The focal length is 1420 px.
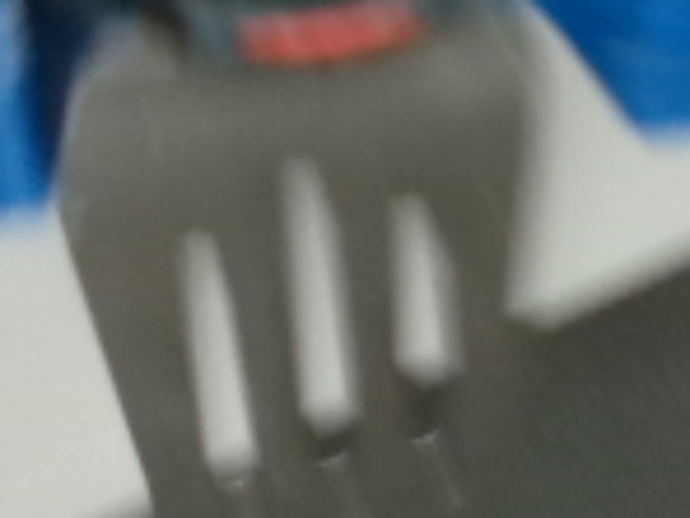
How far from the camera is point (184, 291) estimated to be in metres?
0.139

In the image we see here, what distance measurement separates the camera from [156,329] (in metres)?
0.142

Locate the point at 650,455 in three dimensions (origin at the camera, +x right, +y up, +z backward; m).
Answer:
(0.068, -0.044, -0.314)

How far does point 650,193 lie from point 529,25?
1.13 inches

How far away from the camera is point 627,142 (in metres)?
0.135

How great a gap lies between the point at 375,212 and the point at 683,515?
19.1 centimetres

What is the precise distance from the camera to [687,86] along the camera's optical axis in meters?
0.063

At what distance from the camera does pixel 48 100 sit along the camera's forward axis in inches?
2.70

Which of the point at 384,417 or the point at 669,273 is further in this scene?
the point at 669,273

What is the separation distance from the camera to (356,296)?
0.145 meters

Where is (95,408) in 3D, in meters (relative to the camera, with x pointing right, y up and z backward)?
(-0.026, -0.016, -0.156)

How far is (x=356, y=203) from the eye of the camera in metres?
0.133

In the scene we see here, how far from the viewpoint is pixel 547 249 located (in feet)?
0.481

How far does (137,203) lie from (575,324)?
0.228 meters

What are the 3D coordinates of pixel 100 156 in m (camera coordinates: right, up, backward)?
(-0.021, 0.009, -0.123)

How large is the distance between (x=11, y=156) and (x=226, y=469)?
4.27 inches

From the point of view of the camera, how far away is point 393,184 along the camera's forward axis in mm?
131

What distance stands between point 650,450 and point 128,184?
21.4 cm
